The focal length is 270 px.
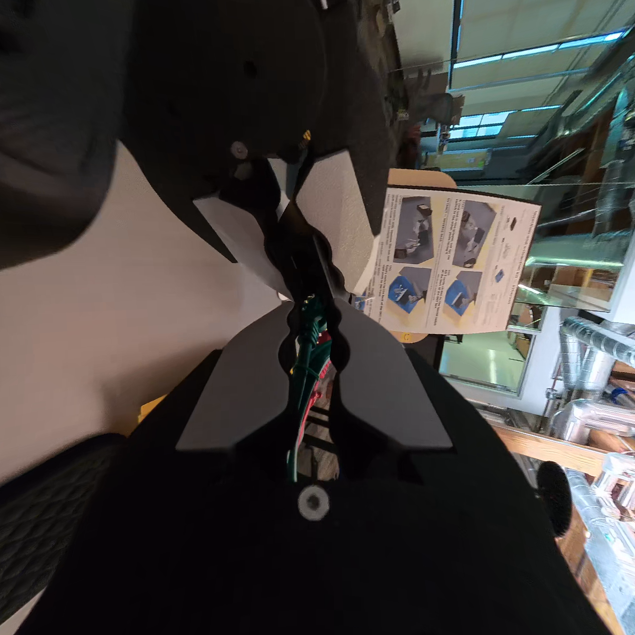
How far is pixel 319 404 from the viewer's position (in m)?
3.235

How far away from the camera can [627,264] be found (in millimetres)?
2094

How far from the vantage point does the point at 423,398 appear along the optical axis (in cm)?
7.6

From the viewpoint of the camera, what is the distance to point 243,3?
2.52 inches

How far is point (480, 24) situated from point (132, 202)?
5.353 meters

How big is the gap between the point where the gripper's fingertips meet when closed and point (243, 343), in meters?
0.056

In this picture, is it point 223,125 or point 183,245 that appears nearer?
point 223,125

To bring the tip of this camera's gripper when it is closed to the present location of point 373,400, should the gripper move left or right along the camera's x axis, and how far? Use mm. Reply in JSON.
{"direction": "right", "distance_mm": 18}

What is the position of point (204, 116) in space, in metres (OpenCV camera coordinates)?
(-0.036, -0.064, 0.085)

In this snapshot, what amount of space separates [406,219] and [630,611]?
3188mm

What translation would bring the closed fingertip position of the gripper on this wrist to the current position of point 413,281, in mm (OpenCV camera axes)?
(200, -67, 405)

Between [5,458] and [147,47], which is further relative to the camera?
[5,458]

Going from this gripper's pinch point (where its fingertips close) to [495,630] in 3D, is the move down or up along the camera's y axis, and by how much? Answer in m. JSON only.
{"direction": "down", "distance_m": 0.050}

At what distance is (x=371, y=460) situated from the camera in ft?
0.204

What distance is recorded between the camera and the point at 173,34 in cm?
7.0

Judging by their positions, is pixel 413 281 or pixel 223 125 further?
pixel 413 281

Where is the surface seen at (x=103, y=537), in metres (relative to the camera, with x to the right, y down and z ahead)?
(-0.039, 0.040, 0.049)

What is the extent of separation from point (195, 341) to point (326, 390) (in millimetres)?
2898

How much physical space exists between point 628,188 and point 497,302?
4.178 metres

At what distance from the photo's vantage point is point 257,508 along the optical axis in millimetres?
49

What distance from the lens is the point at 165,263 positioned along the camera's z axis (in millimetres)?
354

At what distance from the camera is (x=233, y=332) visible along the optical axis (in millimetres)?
506

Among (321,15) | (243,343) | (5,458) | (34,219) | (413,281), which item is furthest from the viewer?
(413,281)

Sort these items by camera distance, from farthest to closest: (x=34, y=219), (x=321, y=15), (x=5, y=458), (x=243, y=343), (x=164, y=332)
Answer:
(x=164, y=332) → (x=5, y=458) → (x=243, y=343) → (x=321, y=15) → (x=34, y=219)

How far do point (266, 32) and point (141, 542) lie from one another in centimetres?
11.4

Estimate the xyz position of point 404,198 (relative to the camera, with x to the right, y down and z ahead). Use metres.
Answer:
(0.167, -0.228, 0.509)

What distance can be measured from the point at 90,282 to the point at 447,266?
1.875 feet
